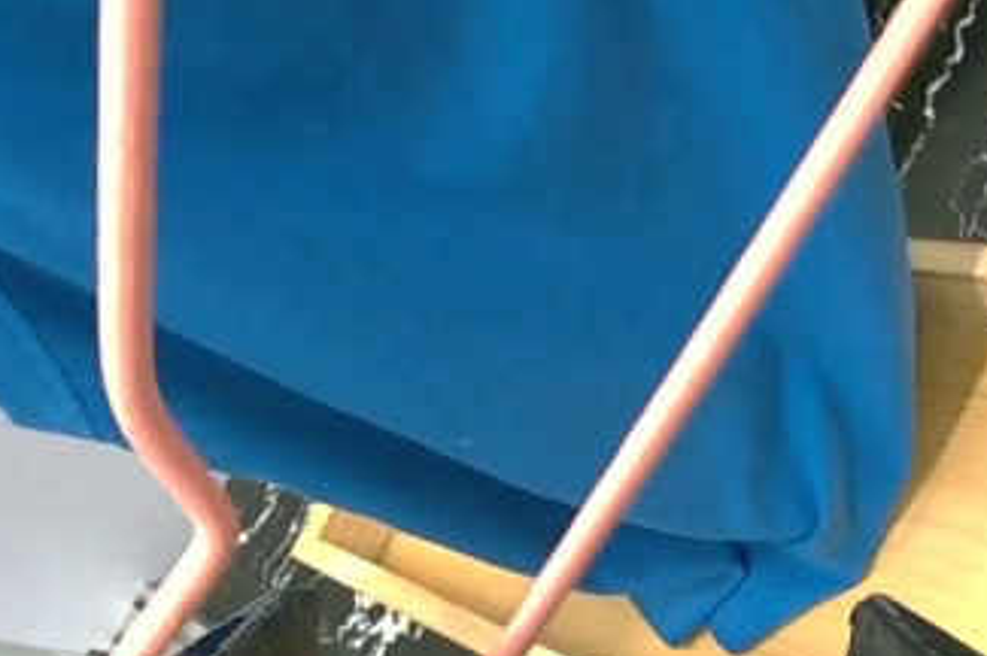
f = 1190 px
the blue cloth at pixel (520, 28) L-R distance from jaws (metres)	left: 0.016
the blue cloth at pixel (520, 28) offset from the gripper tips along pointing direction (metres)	0.242
